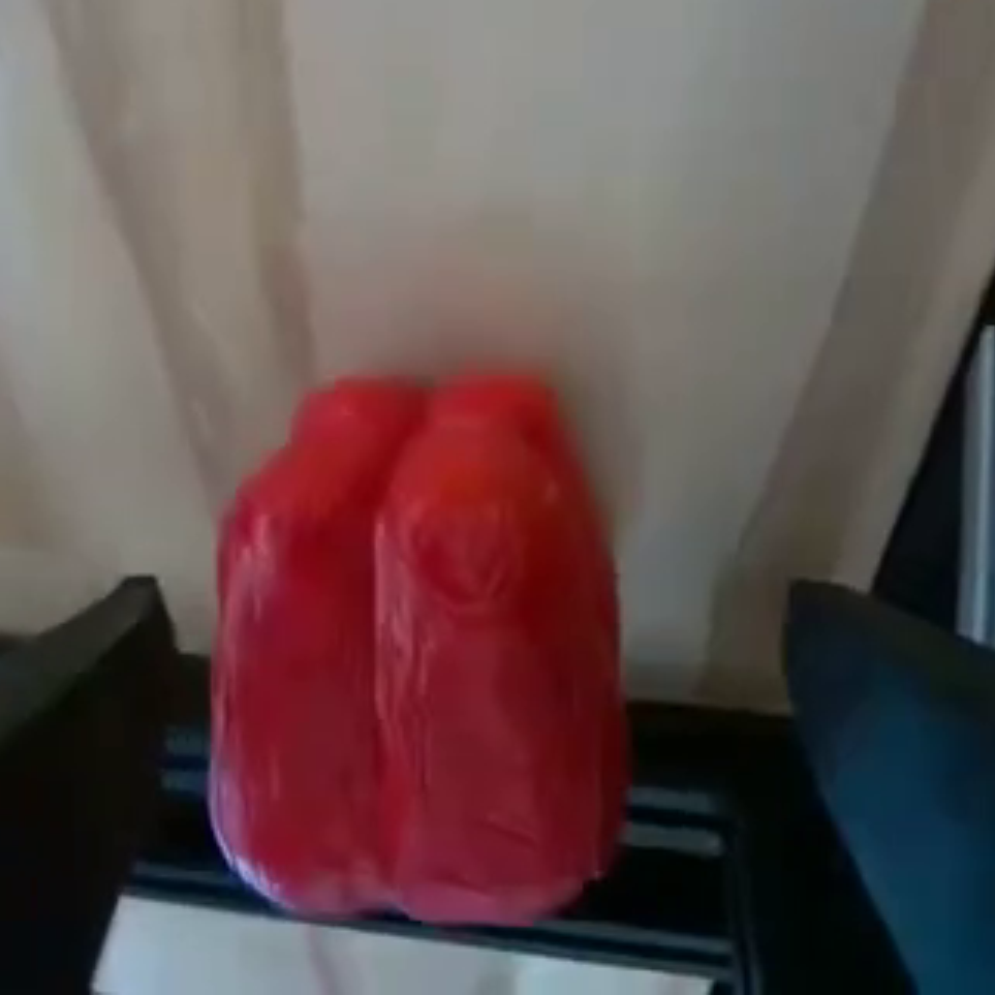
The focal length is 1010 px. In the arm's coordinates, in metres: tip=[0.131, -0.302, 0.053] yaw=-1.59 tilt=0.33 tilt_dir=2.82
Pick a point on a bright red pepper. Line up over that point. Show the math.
Bright red pepper: pixel (416, 652)
Where the gripper would land: (489, 538)
Error right in the image ≈ -0.008 m
Error up in the image ≈ -0.011 m
Image right, in the arm's axes = (cos(yaw), sin(yaw)) = (cos(-1.59), sin(-1.59)) = (-0.019, -1.000)
Image up, in the arm's axes = (-sin(yaw), cos(yaw)) = (1.000, -0.019)
Move = error right * image right + error up * image up = -0.008 * (-0.019, -1.000) + (-0.011) * (1.000, -0.019) = (-0.011, 0.008) m
Goal = tip + move = (0.131, -0.302) + (-0.011, 0.008) = (0.120, -0.294) m
Length of the move = sqrt((-0.011)^2 + 0.008^2) = 0.014 m
Lined up already (within 0.02 m)? 0.014 < 0.02, so yes
